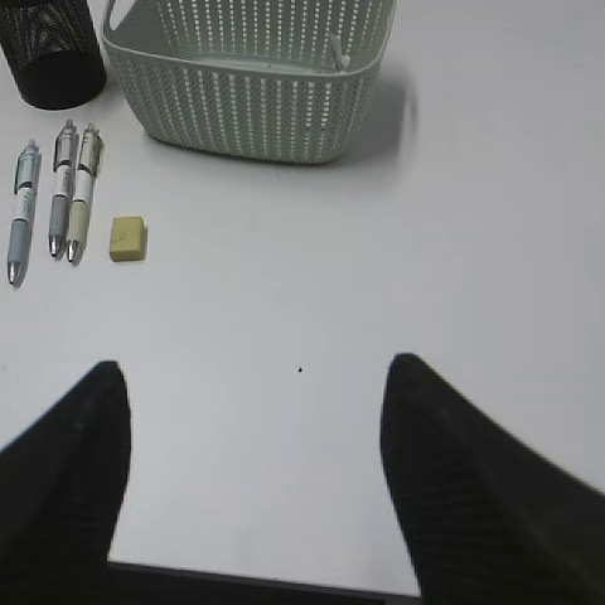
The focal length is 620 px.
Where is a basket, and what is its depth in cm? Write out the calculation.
Position in the image: (248, 78)
Edge pixels: (119, 81), (373, 81)
Size in pixels = 373 - 119 = 254 px
Actual size ≈ 18.0 cm
Distance from the camera = focal length · actual size / size in pixels = 620 · 18.0 / 254 = 43.9 cm
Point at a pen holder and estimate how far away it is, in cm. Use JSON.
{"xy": [47, 37], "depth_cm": 47.9}
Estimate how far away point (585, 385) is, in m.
0.354
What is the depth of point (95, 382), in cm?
10.5
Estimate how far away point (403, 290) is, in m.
0.398
